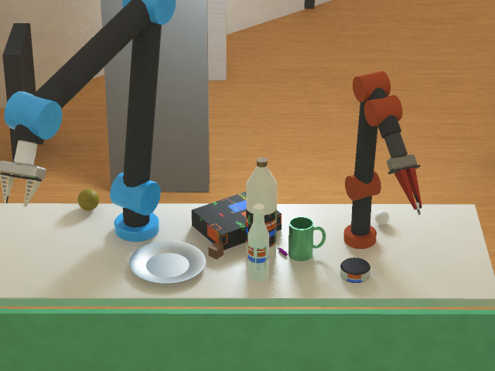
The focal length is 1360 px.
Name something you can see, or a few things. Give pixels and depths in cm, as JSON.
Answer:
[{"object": "can", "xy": [355, 270], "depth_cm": 384.3}, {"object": "plate", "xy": [167, 262], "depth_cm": 392.7}]

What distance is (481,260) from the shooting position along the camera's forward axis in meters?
3.952

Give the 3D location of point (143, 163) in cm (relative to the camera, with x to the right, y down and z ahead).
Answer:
(-30.1, -6.4, 394.2)

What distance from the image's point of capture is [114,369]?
137.79 inches

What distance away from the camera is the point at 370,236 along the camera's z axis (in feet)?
13.105

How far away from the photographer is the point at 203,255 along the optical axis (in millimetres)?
3937

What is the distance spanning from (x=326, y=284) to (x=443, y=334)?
0.491 metres

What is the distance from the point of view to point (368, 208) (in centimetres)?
395.3

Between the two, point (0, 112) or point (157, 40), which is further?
point (0, 112)

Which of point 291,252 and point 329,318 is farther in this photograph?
point 291,252

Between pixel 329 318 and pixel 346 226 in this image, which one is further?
pixel 346 226

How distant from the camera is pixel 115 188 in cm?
398.7

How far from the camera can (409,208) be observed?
4.194m

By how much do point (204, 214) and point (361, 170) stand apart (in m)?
0.501

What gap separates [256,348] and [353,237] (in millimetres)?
650

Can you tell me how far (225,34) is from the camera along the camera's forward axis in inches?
246.53

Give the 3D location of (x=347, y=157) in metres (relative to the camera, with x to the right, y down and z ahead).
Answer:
(0.424, -0.119, 5.771)

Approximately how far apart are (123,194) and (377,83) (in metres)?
0.817
